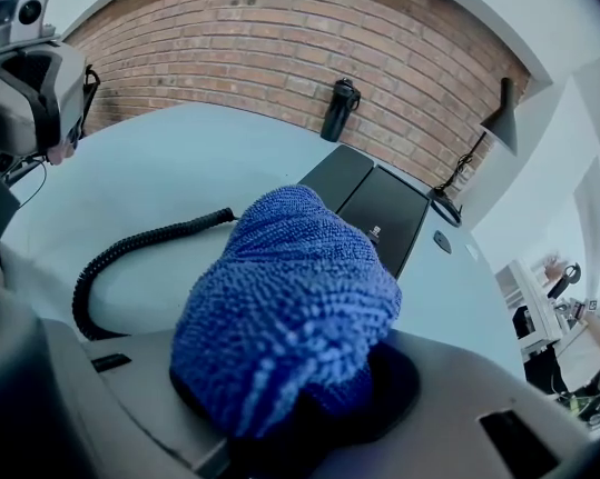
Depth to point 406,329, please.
Around 163 mm.
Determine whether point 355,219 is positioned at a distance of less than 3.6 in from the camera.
No.
